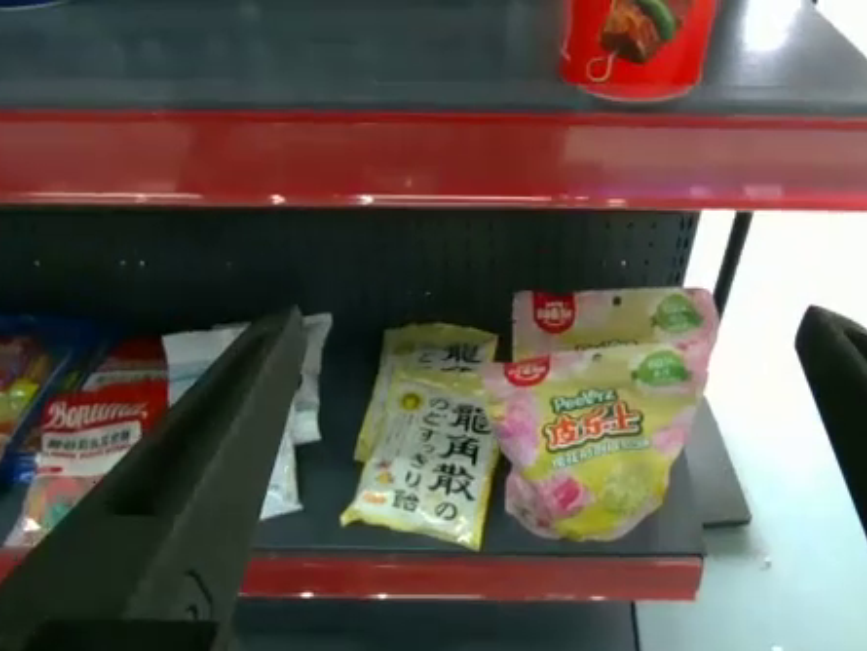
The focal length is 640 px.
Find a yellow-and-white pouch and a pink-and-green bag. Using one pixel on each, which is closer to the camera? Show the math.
Yellow-and-white pouch: pixel (433, 459), depth ≈ 63.2 cm
Pink-and-green bag: pixel (608, 421), depth ≈ 52.1 cm
Depths: 52.1 < 63.2
Closer: pink-and-green bag
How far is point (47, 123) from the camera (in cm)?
28.3
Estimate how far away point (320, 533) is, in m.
0.599
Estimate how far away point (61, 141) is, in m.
0.286
